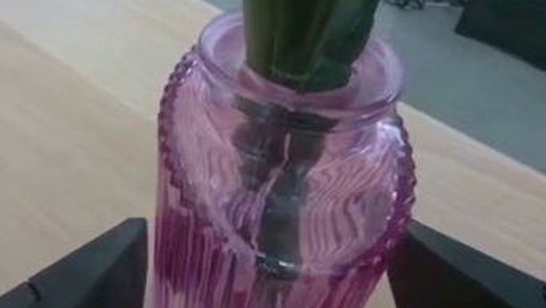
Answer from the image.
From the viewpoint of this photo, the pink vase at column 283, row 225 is 8 cm away.
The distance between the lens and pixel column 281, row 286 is 8 cm.
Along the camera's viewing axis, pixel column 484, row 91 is 224 cm out.
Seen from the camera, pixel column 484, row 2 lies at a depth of 251 cm.
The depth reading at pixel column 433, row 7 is 278 cm.
